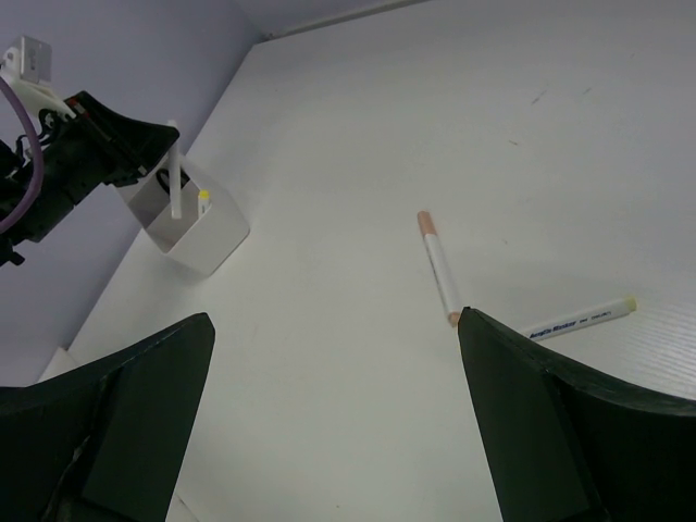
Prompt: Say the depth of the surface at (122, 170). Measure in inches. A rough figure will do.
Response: About 18 inches.

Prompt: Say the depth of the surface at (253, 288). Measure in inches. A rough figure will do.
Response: About 21 inches.

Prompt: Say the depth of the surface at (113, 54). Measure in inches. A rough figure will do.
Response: About 28 inches.

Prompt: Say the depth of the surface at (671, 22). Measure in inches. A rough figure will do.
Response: About 14 inches.

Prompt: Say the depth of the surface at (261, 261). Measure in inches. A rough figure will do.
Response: About 21 inches.

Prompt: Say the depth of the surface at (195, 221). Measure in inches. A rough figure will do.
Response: About 23 inches.

